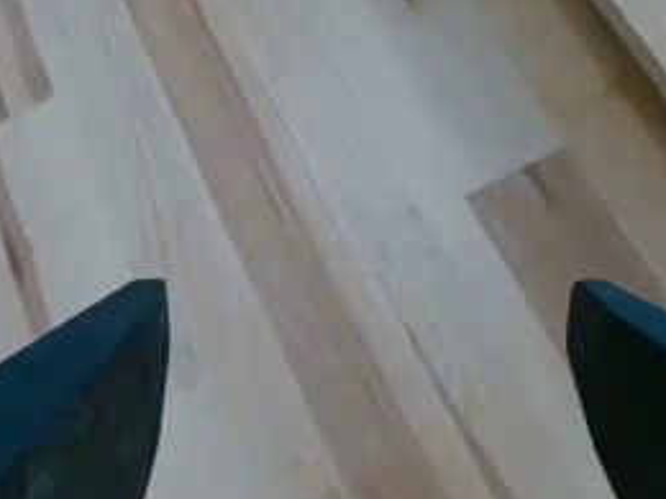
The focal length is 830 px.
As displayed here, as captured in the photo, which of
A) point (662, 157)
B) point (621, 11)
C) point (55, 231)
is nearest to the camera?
point (621, 11)

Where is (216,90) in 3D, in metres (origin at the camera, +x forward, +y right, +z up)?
(0.344, -0.049, 0.067)

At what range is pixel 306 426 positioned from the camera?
30.2cm

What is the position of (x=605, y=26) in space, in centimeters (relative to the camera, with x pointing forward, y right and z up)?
(32.9, 10.9, 8.9)

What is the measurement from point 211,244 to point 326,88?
0.261ft

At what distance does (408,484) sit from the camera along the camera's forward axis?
0.293 m

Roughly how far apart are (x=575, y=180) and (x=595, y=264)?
1.30 inches

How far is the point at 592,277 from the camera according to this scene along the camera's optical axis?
0.995 feet

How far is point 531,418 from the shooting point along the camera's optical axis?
0.963ft

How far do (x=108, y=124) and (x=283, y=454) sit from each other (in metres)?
0.155

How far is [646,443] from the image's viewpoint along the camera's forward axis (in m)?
0.090

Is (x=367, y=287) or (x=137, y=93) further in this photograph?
(x=137, y=93)

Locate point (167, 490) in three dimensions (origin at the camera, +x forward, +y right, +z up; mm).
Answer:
(302, -59, -86)

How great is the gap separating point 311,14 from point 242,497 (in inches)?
7.69

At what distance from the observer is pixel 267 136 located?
33.5cm

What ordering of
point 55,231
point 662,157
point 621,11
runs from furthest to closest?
point 55,231 > point 662,157 > point 621,11

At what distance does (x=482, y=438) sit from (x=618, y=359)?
0.207 m

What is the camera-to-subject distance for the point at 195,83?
0.346 metres

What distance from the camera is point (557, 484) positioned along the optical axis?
0.287 meters

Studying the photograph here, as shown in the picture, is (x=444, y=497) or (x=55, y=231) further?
(x=55, y=231)

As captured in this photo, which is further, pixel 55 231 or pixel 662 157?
pixel 55 231

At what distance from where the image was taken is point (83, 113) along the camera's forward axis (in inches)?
13.75

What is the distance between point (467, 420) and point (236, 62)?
171 millimetres
